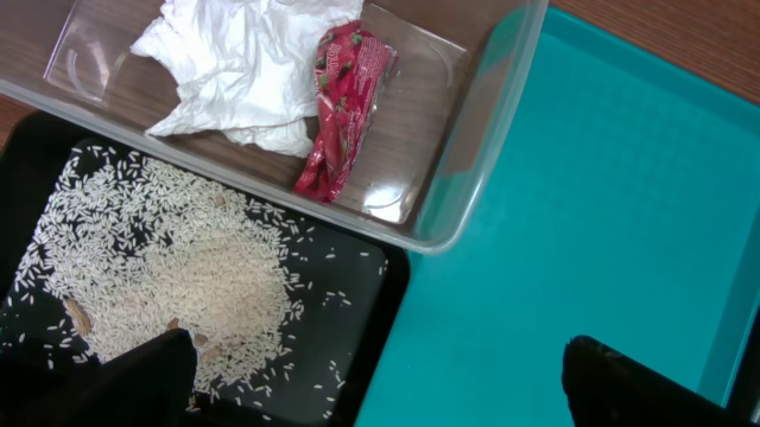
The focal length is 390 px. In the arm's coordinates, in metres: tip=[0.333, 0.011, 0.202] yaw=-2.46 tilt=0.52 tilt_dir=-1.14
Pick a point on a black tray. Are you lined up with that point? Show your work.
Black tray: at (341, 332)
Spot straight below the gripper: (343, 269)
Gap right in the image: about -0.001 m
Gap up in the image: about -0.049 m
Image right, in the arm's axes = (cos(yaw), sin(yaw)) = (cos(-2.46), sin(-2.46)) = (-0.777, -0.630)
Image up, in the arm's axes = (-sin(yaw), cos(yaw)) = (0.630, -0.777)
Move = gap right * image right + gap up * image up = -0.001 * (-0.777, -0.630) + (-0.049) * (0.630, -0.777) = (-0.030, 0.039) m
Target = tip + move = (0.333, 0.011) + (-0.030, 0.039) = (0.303, 0.050) m
Length of the move = sqrt((-0.030)^2 + 0.039^2) = 0.049 m
Lined up (within 0.02 m)? 0.049 >= 0.02, so no
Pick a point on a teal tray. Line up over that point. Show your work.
Teal tray: at (606, 253)
Spot straight below the gripper: (343, 269)
Gap right in the image: about 0.221 m
Gap up in the image: about 0.012 m
Image right, in the arm's axes = (cos(yaw), sin(yaw)) = (cos(-2.46), sin(-2.46)) = (-0.777, -0.630)
Image up, in the arm's axes = (-sin(yaw), cos(yaw)) = (0.630, -0.777)
Move = gap right * image right + gap up * image up = 0.221 * (-0.777, -0.630) + 0.012 * (0.630, -0.777) = (-0.164, -0.149) m
Target = tip + move = (0.333, 0.011) + (-0.164, -0.149) = (0.169, -0.138) m
Length of the move = sqrt((-0.164)^2 + (-0.149)^2) = 0.222 m
Lined up already (within 0.02 m)? 0.222 >= 0.02, so no
